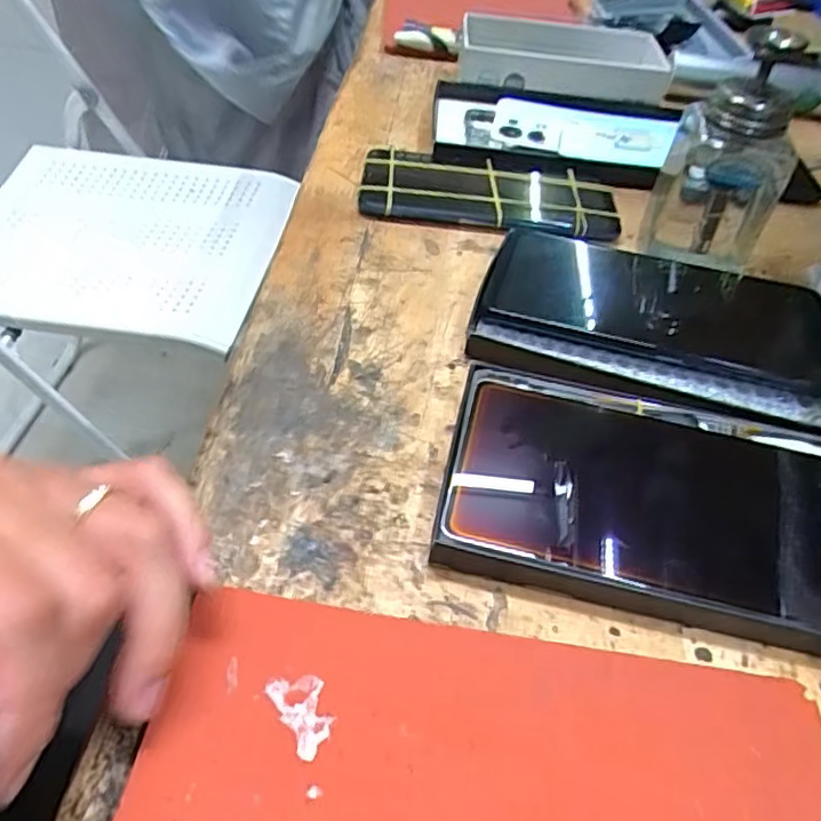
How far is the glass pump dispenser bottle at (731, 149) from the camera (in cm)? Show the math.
Edge pixels: (785, 29), (690, 264)
Physical size ≈ 13.4 cm
Size in the image = √((785 - 690)² + (264 - 29)²) = 253 px
Focal length ≈ 700 px
Distance from the camera = focal length × physical size / size in the image = 700 × 13.4 / 253 = 37.1 cm
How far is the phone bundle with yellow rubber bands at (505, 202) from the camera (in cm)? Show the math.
Edge pixels: (360, 181), (617, 209)
Physical size ≈ 16.3 cm
Size in the image = √((617 - 360)² + (209 - 181)²) = 259 px
Distance from the camera = focal length × physical size / size in the image = 700 × 16.3 / 259 = 44.1 cm
